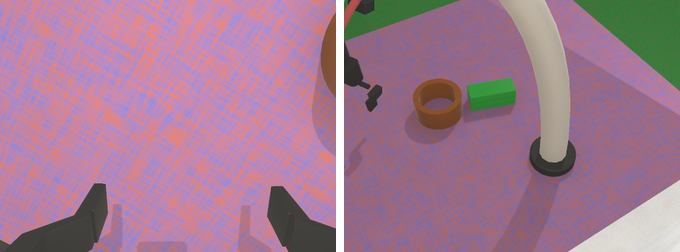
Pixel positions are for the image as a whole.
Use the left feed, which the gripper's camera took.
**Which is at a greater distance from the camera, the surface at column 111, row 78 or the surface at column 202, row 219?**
Between the surface at column 202, row 219 and the surface at column 111, row 78, the one that lies farther from the camera is the surface at column 202, row 219.

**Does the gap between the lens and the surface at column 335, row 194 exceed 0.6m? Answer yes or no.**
no

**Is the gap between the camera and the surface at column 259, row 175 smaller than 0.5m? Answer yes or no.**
yes

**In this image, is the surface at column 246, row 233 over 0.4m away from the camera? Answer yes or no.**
no

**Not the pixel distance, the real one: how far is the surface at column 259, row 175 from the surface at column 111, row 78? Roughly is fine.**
In the real scene, the surface at column 259, row 175 and the surface at column 111, row 78 are separated by 0.14m, point to point.

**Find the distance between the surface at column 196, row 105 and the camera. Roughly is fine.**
In camera coordinates, the surface at column 196, row 105 has a depth of 0.21m.

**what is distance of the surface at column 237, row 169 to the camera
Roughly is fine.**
From where the picture was taken, the surface at column 237, row 169 is about 0.22m away.

